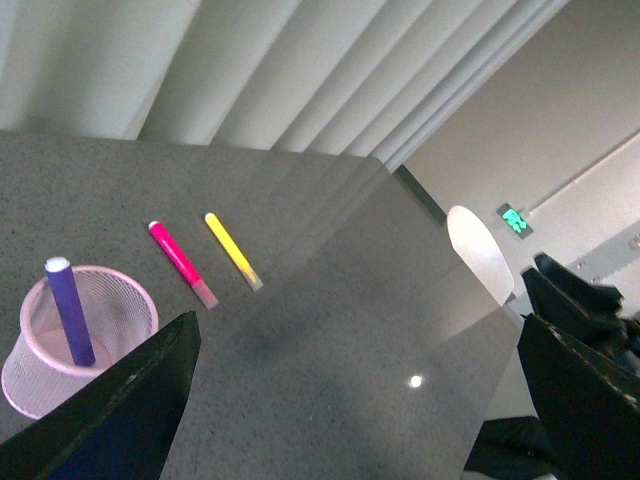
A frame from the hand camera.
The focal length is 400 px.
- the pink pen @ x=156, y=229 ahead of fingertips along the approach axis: 0.351 metres
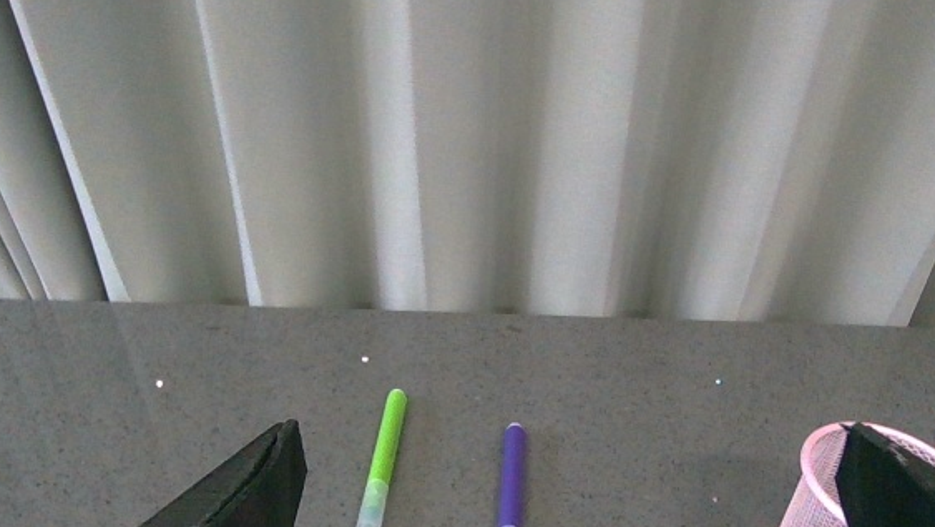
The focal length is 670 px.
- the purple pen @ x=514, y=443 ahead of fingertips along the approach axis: 0.298 metres
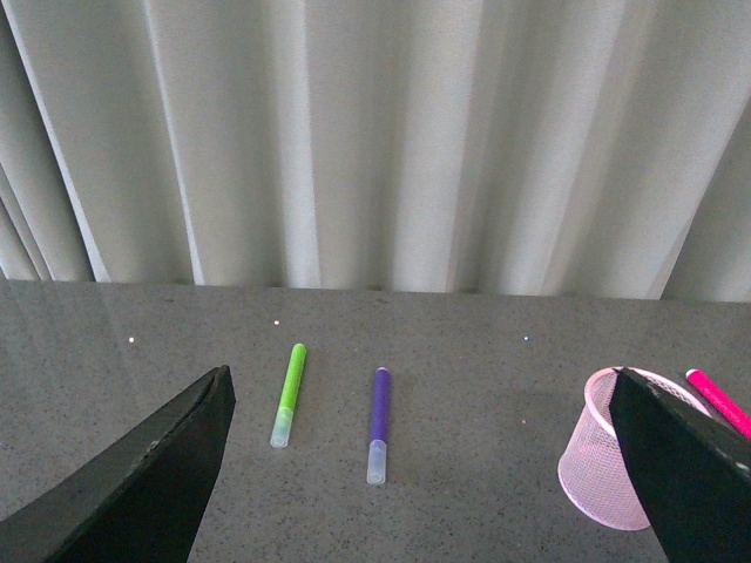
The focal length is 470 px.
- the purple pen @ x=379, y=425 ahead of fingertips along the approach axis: 0.240 metres
